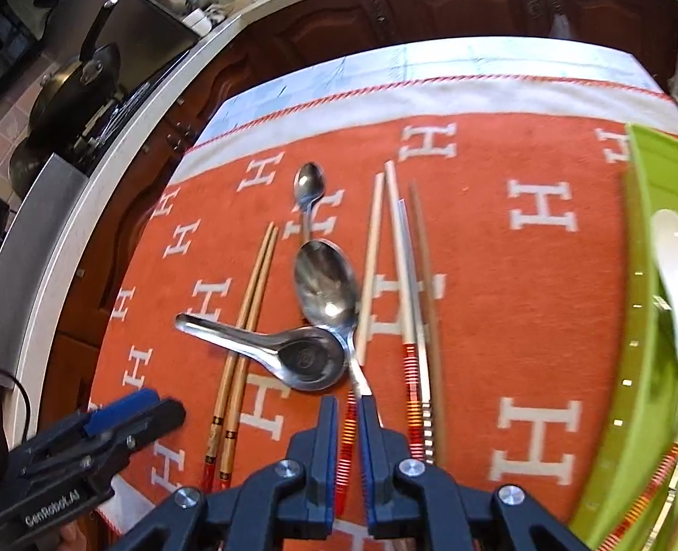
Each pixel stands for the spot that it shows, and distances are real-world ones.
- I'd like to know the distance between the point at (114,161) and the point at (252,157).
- Roughly 10.1 inches
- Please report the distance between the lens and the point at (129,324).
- Roughly 12.4 inches
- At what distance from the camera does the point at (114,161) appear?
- Roughly 15.6 inches
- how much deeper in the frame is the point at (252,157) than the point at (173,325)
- Roughly 2.9 inches
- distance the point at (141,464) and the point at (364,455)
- Roughly 10.4 inches
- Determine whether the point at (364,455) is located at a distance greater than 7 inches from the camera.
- No
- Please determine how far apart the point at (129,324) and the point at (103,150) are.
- Roughly 14.5 inches
